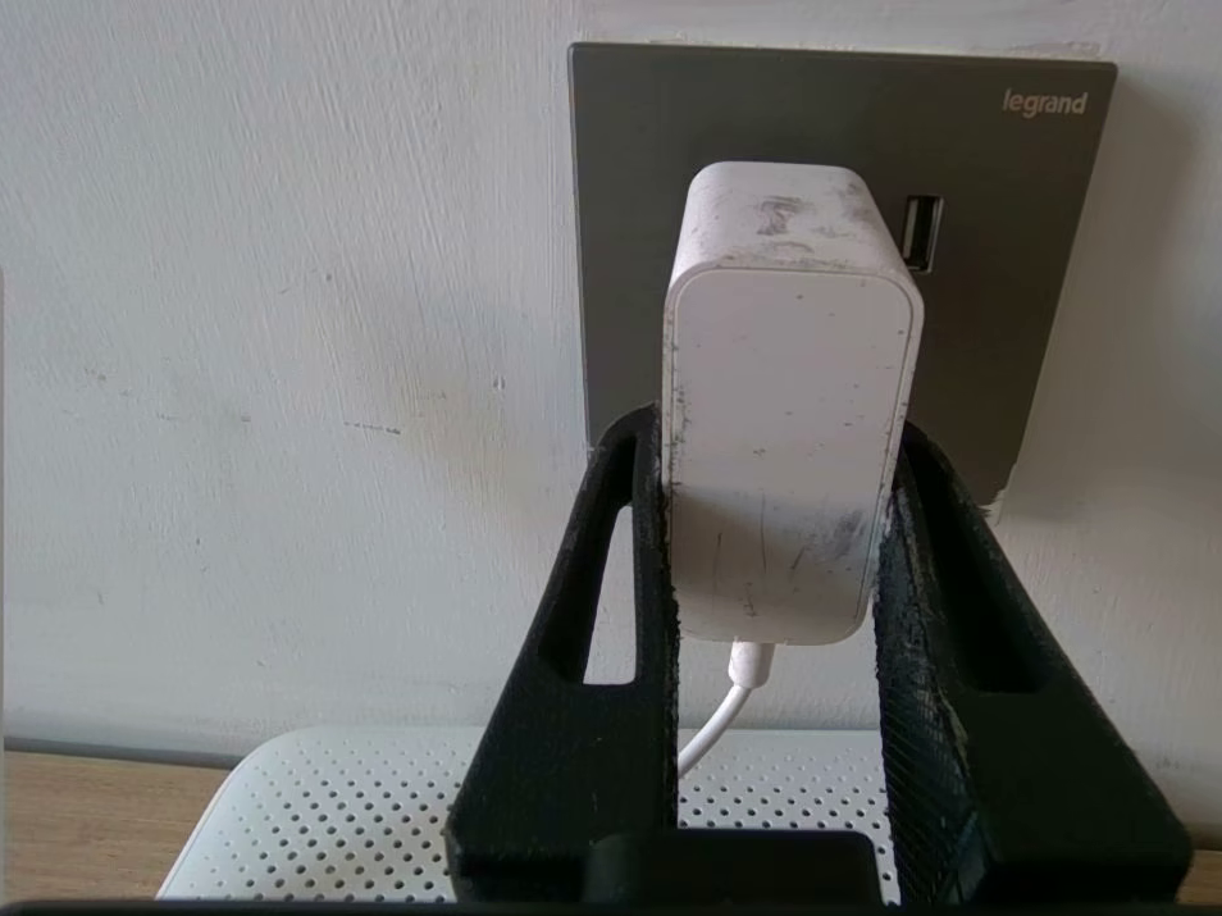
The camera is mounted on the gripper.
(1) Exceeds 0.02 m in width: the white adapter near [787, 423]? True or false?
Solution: True.
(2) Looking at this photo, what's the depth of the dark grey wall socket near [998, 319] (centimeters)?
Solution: Around 16.0 cm.
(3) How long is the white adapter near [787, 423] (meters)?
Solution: Roughly 0.074 m.
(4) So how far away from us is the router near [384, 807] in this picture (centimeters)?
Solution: Somewhere near 20.7 cm.
